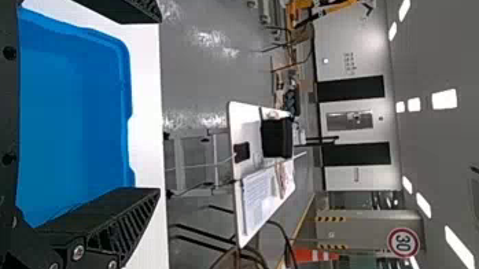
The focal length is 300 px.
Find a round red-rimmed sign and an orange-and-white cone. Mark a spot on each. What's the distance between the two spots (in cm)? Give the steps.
Round red-rimmed sign: at (402, 240), depth ≈ 442.3 cm
Orange-and-white cone: at (306, 254), depth ≈ 447.7 cm
Difference in the image plane ≈ 145.3 cm
Depth difference = 447.7 − 442.3 = 5.4 cm
Total distance = √(difference in the image plane² + depth difference²) = √(145.3² + 5.4²) = 145.4 cm
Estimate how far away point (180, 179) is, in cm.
135.5
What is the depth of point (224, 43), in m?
3.051
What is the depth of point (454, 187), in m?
4.570
